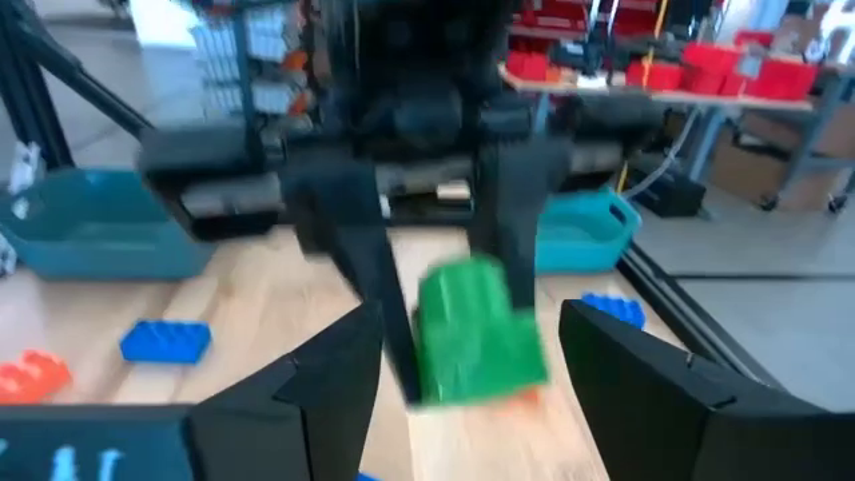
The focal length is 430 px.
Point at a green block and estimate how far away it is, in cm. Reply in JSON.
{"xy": [482, 362], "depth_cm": 10.4}
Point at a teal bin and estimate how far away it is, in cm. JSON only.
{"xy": [96, 233], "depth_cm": 52.5}
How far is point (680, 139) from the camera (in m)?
2.926
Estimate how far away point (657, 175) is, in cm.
282.2
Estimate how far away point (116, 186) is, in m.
0.521
